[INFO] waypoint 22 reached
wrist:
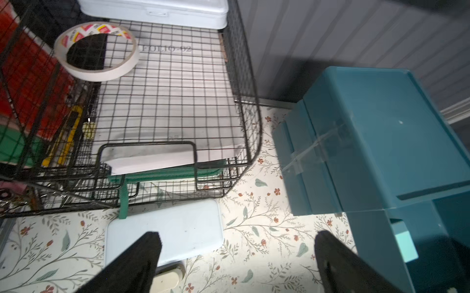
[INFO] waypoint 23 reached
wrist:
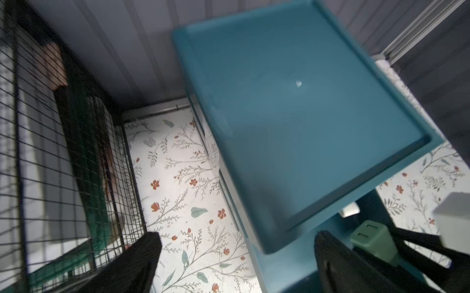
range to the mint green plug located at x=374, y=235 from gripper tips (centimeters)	18.4
